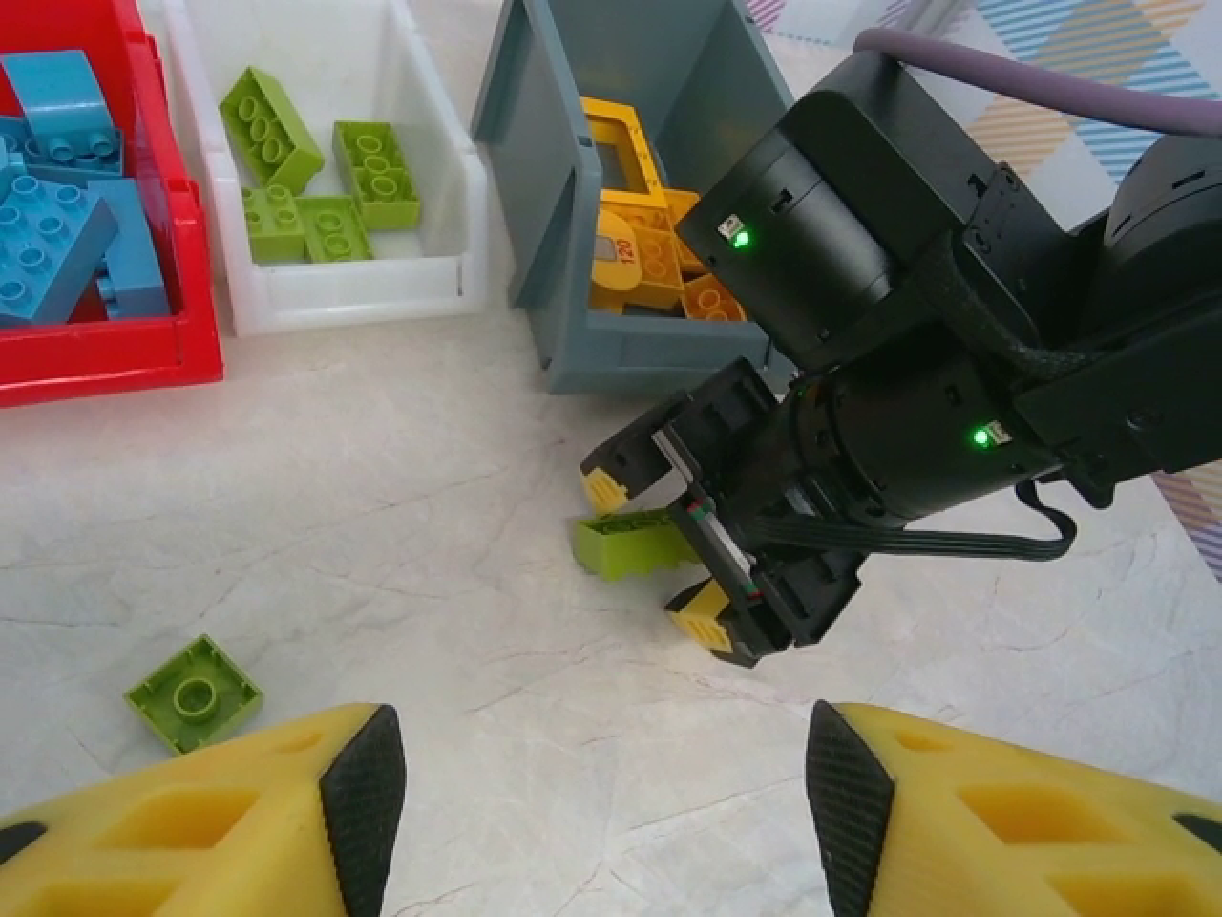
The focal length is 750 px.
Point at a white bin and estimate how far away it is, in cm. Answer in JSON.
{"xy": [350, 62], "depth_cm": 41.8}
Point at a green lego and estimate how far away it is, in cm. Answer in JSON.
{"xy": [197, 698], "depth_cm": 26.2}
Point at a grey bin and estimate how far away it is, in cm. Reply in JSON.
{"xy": [690, 62], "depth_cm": 50.1}
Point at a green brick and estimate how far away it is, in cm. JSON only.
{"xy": [371, 161], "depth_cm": 41.0}
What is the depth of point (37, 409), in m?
0.308
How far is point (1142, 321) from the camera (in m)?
0.155
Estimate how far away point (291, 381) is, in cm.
35.5
